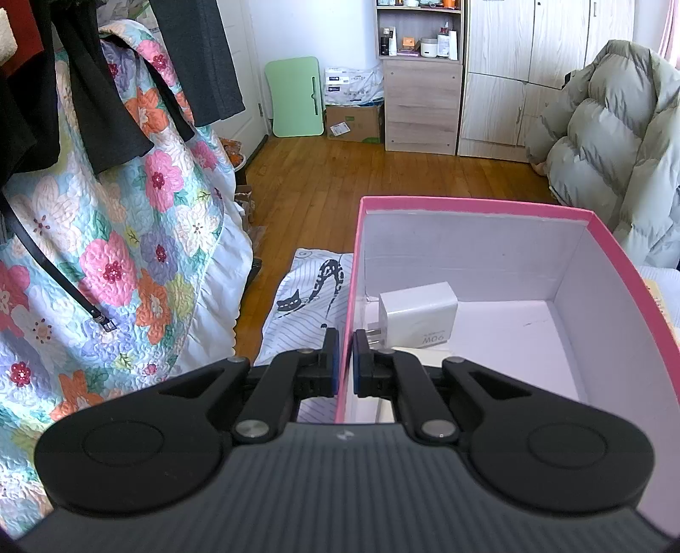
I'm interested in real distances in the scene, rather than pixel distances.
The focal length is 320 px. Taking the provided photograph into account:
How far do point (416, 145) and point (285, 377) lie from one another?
1978mm

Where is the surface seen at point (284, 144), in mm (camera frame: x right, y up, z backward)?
(-411, 831, -2107)

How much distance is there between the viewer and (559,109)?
87.6 cm

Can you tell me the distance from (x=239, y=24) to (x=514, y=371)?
85.40 inches

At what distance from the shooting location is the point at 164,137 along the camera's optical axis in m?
0.719

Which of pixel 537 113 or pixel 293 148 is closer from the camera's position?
pixel 537 113

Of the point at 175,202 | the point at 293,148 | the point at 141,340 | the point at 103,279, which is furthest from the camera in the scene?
the point at 293,148

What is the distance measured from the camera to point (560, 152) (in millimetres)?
815

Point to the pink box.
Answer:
(355, 272)

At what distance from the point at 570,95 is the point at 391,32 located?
1094 mm

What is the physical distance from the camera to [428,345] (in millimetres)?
247

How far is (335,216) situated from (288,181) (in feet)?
1.486

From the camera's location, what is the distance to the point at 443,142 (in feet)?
5.880

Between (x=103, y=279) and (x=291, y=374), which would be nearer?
(x=291, y=374)

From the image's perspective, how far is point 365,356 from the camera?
104mm

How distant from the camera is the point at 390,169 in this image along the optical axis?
1.748 m

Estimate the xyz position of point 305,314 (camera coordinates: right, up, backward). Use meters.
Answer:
(-0.035, -0.048, -0.292)

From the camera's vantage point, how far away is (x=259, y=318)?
41.98 inches
